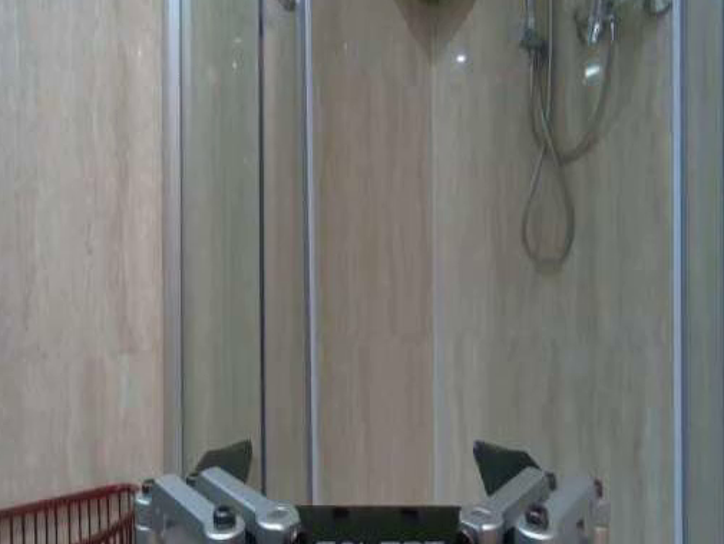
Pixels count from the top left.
[request] Is the camera more than 2 m away from pixel <526, 323>?
[reply] no
[request] Please identify which of pixel <610, 305> and pixel <683, 501> is nearest the camera.
[reply] pixel <683, 501>
[request] Verify: pixel <362, 472> has smaller depth from the camera than pixel <710, 286>.
[reply] no
[request] What depth does the camera see pixel <320, 115> at? In meters, please.
[reply] 1.28
[request] Along the viewing direction, how far away is pixel <460, 477>? In meters, please.
[reply] 1.42
[request] Between pixel <460, 477> and pixel <710, 286>, how far is it? In meters, please.
[reply] 0.91
[request] Work out how far pixel <362, 472> is from pixel <526, 323>. In meters, please.
[reply] 0.55
[request] In the actual world, pixel <610, 305> is how far from pixel <683, 501>? In meters, please.
[reply] 0.55
